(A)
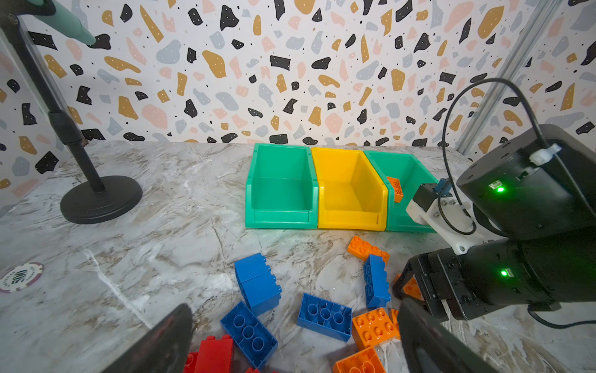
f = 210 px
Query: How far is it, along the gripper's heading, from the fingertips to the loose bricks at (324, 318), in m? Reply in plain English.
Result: For the fingertips to be even with the loose bricks at (324, 318), the arm must advance 0.104 m.
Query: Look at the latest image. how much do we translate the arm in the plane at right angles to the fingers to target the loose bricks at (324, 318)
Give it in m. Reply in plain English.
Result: The horizontal and vertical correction to target the loose bricks at (324, 318) is 0.038 m right and 0.158 m down.
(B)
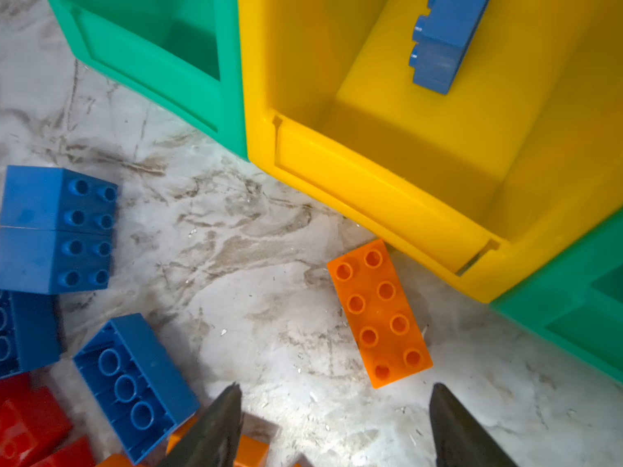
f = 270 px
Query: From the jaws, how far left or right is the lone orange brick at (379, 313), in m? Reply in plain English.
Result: I need to move sideways to line up with the lone orange brick at (379, 313), and the move is 0.021 m right.
